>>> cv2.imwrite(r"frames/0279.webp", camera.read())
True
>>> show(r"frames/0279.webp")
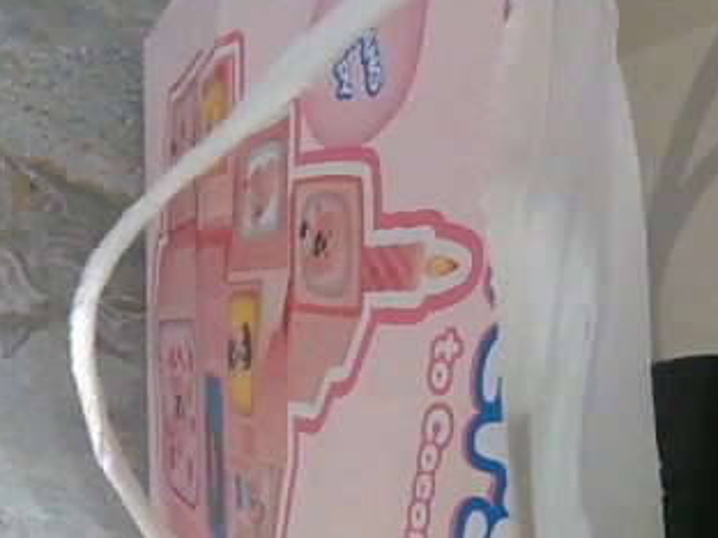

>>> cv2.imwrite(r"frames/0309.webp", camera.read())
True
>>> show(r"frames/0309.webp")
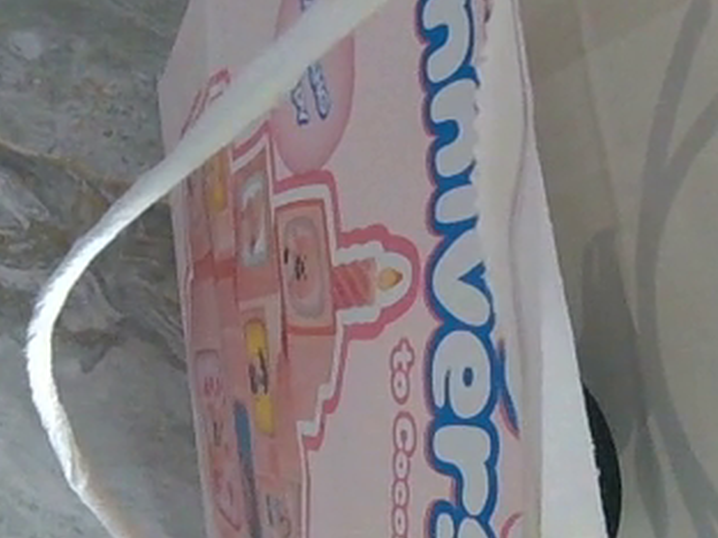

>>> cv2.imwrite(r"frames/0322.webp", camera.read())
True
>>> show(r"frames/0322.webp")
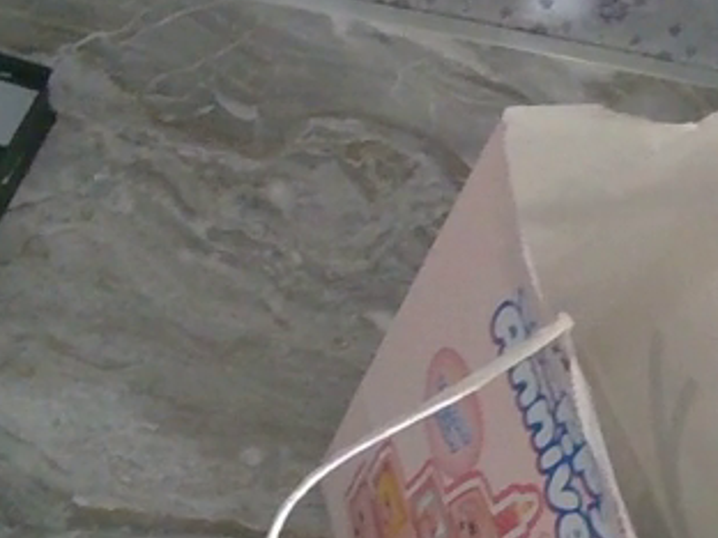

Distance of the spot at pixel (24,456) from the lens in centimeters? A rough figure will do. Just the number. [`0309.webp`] 33
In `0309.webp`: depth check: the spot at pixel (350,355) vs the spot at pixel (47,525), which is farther spot at pixel (47,525)
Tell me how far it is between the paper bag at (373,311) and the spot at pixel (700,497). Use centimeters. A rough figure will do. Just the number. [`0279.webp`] 6
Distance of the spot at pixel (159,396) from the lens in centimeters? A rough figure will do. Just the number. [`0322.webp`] 50
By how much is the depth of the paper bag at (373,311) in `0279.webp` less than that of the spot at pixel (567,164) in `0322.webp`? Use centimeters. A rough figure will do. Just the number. 13
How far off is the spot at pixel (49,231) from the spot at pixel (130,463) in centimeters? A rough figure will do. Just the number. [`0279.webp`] 9
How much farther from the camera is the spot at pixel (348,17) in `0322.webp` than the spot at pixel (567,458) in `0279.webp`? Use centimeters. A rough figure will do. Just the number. 58
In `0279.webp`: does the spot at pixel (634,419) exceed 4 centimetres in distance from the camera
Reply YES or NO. YES
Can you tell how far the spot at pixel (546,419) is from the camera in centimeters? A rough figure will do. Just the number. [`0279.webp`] 9
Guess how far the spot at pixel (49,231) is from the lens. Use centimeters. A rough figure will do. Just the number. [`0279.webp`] 34
